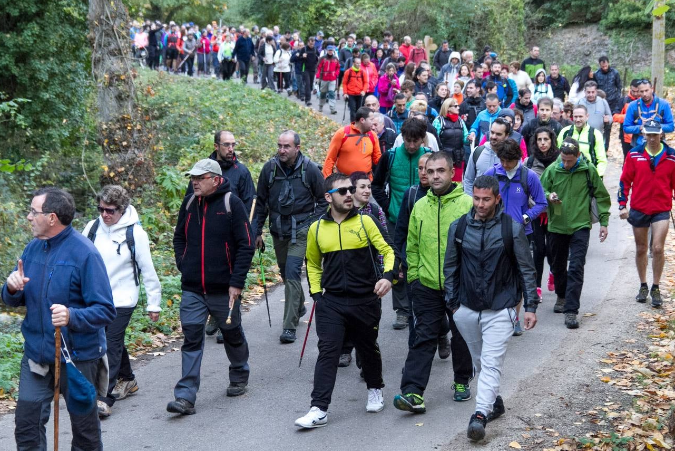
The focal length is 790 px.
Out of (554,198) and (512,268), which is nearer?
(512,268)

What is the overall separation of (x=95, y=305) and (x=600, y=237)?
20.3ft

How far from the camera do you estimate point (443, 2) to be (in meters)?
35.3

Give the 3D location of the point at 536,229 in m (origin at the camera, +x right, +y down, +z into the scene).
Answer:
(2.44, 0.05, 9.73)

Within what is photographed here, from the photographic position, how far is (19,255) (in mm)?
13636

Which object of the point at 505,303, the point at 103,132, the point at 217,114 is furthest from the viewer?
the point at 217,114

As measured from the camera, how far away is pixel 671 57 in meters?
35.5

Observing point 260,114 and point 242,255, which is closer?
point 242,255

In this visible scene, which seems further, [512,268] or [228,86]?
[228,86]

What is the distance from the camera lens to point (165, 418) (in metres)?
6.87

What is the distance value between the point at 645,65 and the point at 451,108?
27.8 m

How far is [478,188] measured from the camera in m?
6.18

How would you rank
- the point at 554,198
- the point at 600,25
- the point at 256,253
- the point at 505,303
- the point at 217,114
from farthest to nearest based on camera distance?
1. the point at 600,25
2. the point at 217,114
3. the point at 256,253
4. the point at 554,198
5. the point at 505,303

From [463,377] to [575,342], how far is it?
2.04 metres

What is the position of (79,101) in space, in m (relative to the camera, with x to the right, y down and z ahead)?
(-6.47, -3.10, 19.93)

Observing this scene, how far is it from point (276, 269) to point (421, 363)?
20.1ft

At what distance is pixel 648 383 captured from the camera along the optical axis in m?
7.32

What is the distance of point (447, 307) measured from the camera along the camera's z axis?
22.2ft

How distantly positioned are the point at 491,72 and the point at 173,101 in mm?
9329

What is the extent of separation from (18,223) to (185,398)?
878 cm

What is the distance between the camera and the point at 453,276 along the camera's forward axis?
6473 millimetres

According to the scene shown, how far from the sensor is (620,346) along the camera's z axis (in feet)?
27.2

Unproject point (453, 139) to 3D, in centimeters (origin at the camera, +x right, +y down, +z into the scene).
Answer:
(185, -137, 1268)
